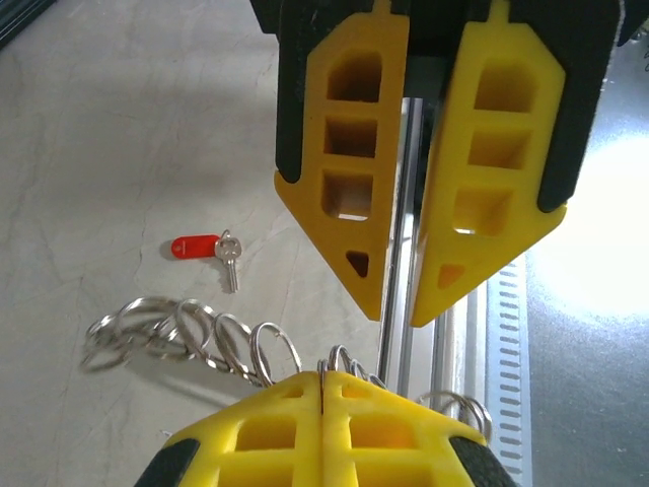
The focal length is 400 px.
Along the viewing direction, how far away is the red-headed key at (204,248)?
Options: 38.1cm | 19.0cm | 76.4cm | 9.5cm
38.1cm
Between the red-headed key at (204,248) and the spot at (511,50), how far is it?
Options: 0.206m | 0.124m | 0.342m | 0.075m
0.342m
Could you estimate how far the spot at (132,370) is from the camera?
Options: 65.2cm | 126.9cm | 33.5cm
33.5cm
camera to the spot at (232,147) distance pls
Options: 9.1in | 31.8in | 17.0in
17.0in
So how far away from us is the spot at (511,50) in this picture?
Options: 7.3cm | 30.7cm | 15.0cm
7.3cm
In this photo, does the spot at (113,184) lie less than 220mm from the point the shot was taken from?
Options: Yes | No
No
